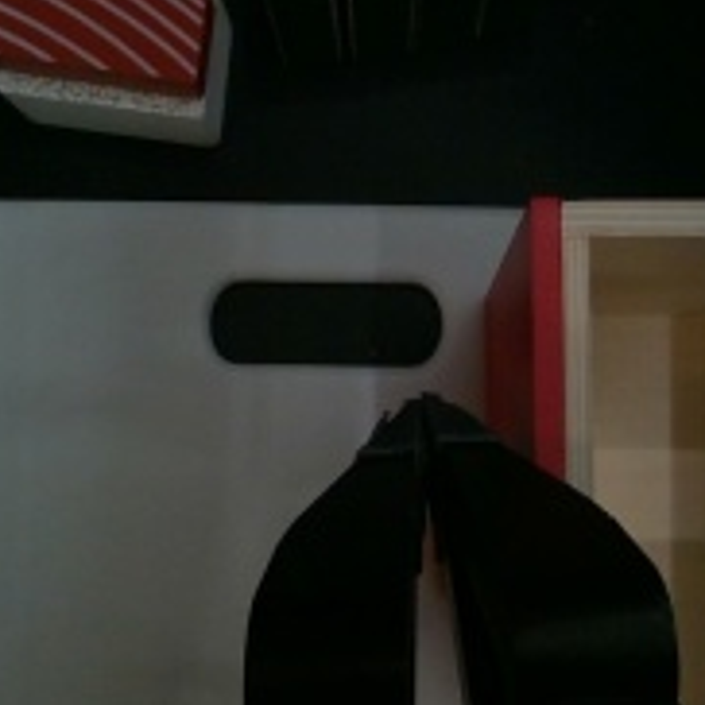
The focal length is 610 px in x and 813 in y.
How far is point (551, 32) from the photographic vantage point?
0.22 m

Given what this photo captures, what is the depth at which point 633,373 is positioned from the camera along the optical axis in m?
0.20

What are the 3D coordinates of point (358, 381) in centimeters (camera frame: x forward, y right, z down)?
(20.8, 0.2, 0.7)

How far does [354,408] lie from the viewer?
0.682 ft

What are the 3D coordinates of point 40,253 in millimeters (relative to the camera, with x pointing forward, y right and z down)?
(220, -110, -26)

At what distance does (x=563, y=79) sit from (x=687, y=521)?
0.12 metres

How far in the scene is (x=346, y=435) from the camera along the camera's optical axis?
0.680 ft

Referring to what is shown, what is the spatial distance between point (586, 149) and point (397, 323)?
0.08m

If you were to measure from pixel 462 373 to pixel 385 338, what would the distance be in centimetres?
2.8

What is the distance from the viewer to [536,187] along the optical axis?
212 mm

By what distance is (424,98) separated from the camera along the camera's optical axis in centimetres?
21.8

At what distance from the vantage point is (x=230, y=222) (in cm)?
21.6

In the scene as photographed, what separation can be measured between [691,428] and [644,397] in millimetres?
17

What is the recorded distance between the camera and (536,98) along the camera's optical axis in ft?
0.71
